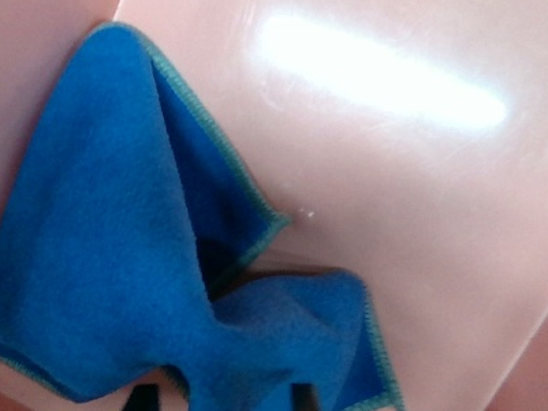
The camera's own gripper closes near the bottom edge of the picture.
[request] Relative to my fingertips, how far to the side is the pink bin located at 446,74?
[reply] Right: 8.6 cm
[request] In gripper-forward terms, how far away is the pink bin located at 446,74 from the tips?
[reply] 5.9 cm
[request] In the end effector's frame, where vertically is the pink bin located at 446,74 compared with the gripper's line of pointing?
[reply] Up: 11.0 cm
